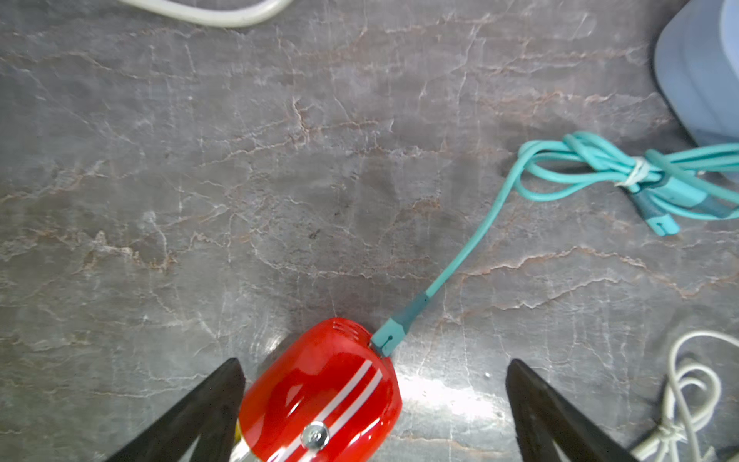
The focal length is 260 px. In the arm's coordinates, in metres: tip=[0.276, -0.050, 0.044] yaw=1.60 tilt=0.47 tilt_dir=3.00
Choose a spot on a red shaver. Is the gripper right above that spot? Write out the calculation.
Red shaver: pixel (320, 399)
Where the gripper would land: (374, 366)
Offset right in the picture ≈ -0.020 m
Offset up in the picture ≈ -0.009 m
Picture right, in the arm's axes = (cos(yaw), sin(yaw)) = (cos(1.60), sin(1.60)) = (-0.029, 1.000)
Picture up, in the arm's axes = (-sin(yaw), cos(yaw)) = (-1.000, -0.029)
Move = offset right × picture right + offset up × picture up = -0.020 × (-0.029, 1.000) + (-0.009) × (-1.000, -0.029) = (0.010, -0.020) m
Goal = tip + move = (0.276, -0.050) + (0.010, -0.020) = (0.286, -0.070) m
Distance to move = √(0.010² + (-0.020)²) = 0.022 m
Lined up (within 0.02 m)? 0.022 ≥ 0.02, so no
